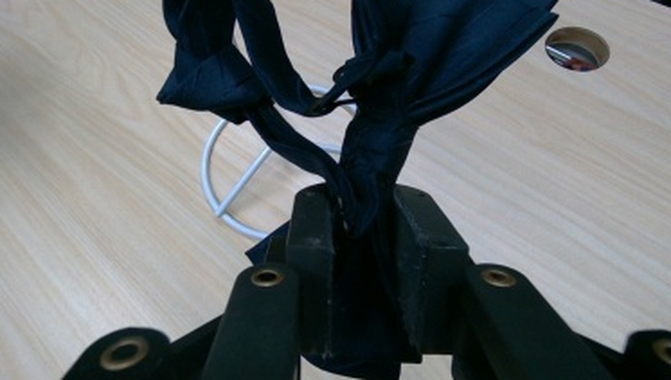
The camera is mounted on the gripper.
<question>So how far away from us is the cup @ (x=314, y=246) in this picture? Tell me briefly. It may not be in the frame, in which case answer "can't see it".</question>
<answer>can't see it</answer>
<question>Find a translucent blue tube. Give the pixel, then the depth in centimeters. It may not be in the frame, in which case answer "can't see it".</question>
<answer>can't see it</answer>
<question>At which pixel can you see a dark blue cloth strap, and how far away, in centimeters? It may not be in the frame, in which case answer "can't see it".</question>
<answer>(x=394, y=38), 9.0 cm</answer>
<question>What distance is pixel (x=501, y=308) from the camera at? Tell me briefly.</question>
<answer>Pixel (x=501, y=308) is at a depth of 6.3 cm.</answer>
